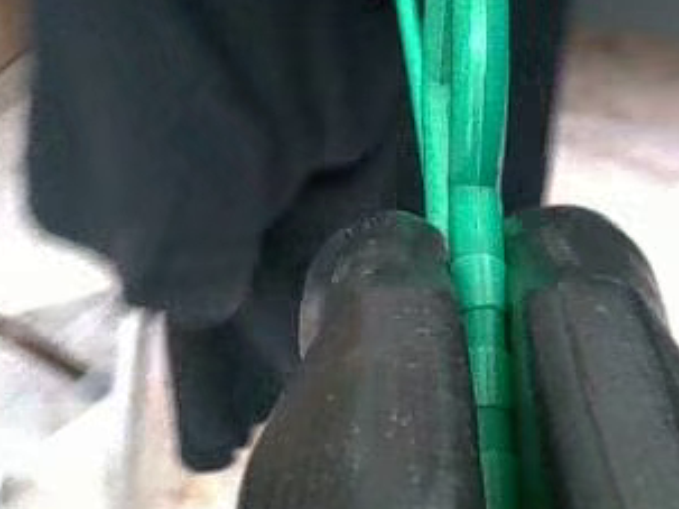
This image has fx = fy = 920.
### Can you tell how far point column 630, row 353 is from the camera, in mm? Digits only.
66

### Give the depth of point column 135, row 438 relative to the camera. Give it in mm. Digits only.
788

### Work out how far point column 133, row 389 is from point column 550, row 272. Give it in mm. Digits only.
720

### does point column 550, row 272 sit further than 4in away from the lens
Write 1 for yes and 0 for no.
0

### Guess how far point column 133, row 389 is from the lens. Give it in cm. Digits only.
76.5

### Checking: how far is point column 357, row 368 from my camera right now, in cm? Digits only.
6.7

